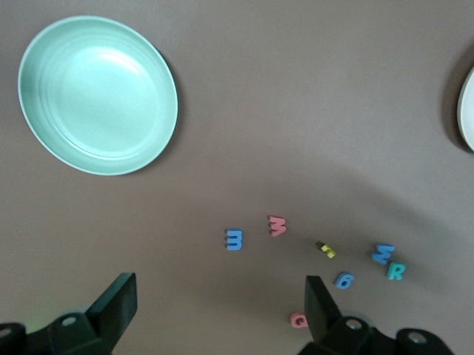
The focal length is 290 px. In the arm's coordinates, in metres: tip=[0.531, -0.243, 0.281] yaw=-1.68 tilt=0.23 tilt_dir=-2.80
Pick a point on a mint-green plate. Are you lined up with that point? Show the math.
Mint-green plate: at (98, 89)
Spot straight below the gripper: (212, 166)
Error right in the image ≈ -0.150 m
Error up in the image ≈ 0.115 m
Image right, in the arm's axes = (cos(yaw), sin(yaw)) = (cos(-1.68), sin(-1.68)) = (-0.109, -0.994)
Image up, in the arm's axes = (-sin(yaw), cos(yaw)) = (0.994, -0.109)
Move = error right * image right + error up * image up = -0.150 * (-0.109, -0.994) + 0.115 * (0.994, -0.109) = (0.131, 0.137) m
Target = tip + move = (0.531, -0.243) + (0.131, 0.137) = (0.662, -0.106) m
Length of the move = sqrt(0.131^2 + 0.137^2) = 0.190 m
Lined up (within 0.02 m)? 0.190 >= 0.02, so no
